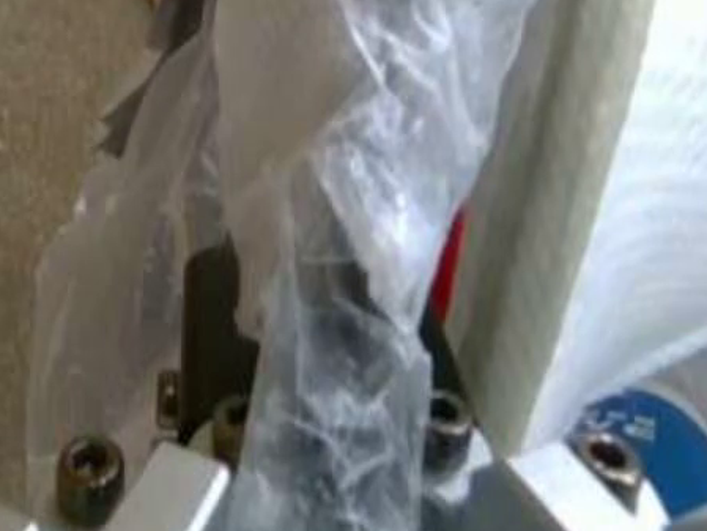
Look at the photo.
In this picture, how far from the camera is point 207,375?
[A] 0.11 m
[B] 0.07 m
A
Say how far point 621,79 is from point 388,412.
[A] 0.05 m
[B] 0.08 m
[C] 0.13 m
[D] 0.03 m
A
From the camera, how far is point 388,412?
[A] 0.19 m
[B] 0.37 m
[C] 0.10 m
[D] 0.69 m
C
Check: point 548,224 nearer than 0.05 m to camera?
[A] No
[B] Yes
A
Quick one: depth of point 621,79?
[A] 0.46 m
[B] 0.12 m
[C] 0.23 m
B
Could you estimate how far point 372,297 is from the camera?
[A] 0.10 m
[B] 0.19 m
A
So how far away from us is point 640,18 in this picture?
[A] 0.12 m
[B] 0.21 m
A
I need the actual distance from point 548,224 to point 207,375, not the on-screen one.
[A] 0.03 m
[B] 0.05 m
B
